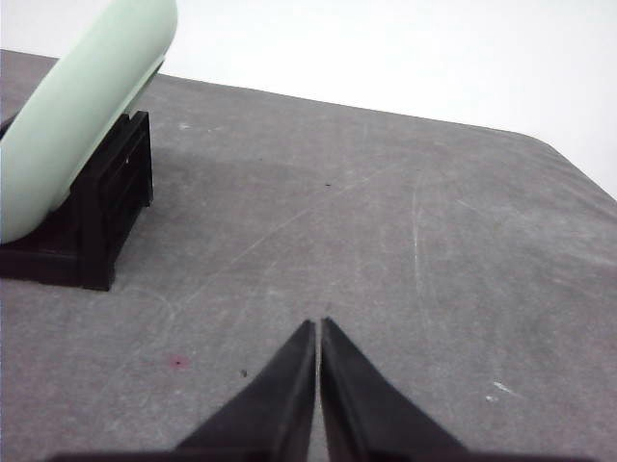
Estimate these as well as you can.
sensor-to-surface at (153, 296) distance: 28.3 cm.
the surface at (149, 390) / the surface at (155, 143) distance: 31.0 cm.
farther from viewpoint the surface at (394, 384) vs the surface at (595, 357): The surface at (595, 357).
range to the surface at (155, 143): 46.8 cm.
